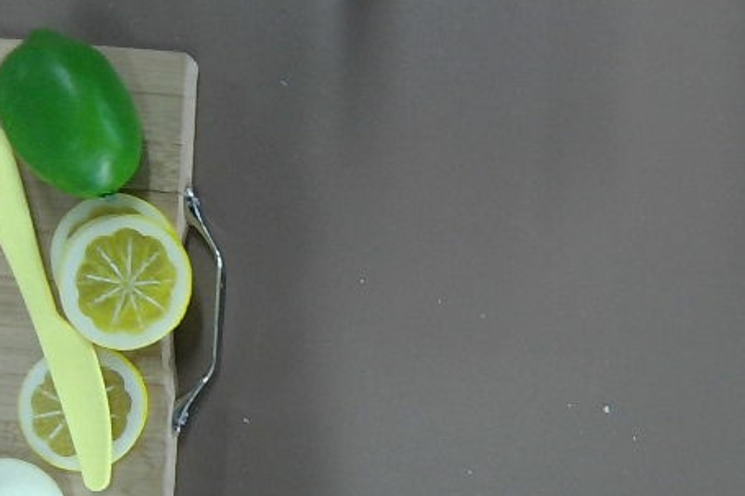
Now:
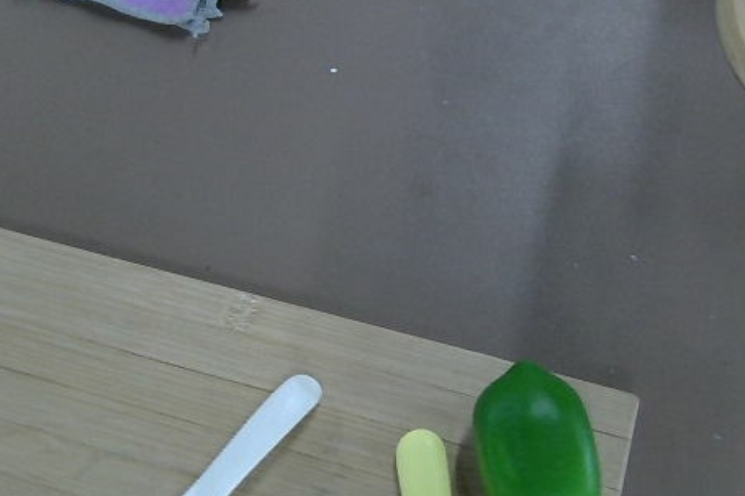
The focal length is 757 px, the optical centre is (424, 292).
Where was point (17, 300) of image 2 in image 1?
out of view
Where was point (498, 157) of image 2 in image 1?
out of view
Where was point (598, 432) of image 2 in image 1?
[152, 94]
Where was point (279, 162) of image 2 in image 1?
out of view
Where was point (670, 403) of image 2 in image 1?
[235, 58]
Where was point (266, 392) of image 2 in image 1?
out of view
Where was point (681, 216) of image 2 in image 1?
out of view
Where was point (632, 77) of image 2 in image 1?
out of view
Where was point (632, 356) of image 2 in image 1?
[194, 18]
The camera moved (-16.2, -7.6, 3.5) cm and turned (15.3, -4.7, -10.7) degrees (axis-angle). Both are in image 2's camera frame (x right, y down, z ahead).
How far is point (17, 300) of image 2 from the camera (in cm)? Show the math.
Same point in image 1: out of view, so can't triangulate
Depth ≈ 36.2 cm
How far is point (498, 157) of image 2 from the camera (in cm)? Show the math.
Same point in image 1: out of view, so can't triangulate
Depth ≈ 38.7 cm
